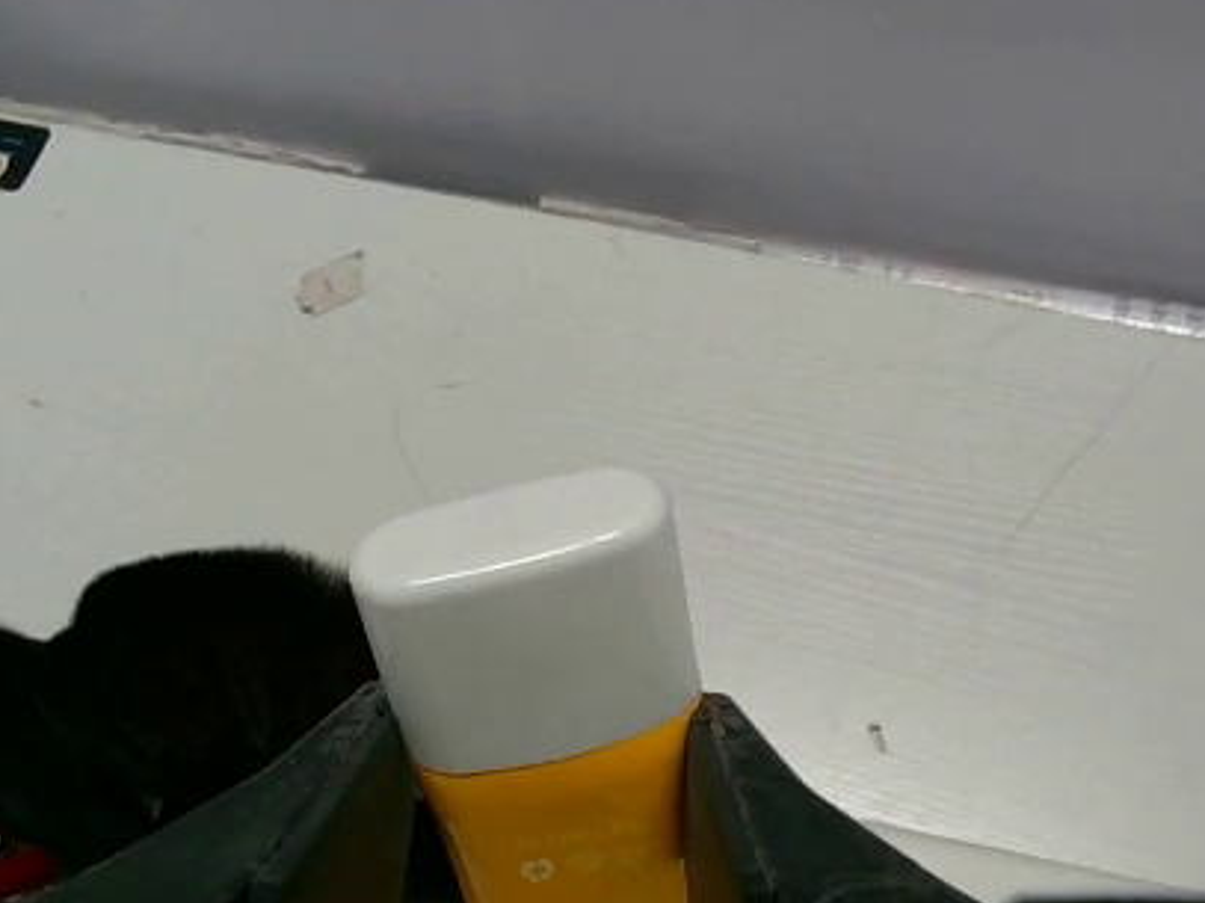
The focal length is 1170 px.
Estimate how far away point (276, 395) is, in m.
0.438
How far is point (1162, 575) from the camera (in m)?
0.376
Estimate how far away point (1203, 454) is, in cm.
39.0
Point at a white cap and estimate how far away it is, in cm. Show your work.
Position in the image: (525, 605)
Endpoints: (378, 663), (682, 587)
Size in the image = sqrt((682 - 378)^2 + (663 - 587)^2) = 313 px
Physical size: about 3.5 cm
Depth = focal length * physical size / size in the image = 1170 * 3.5 / 313 = 13.1 cm
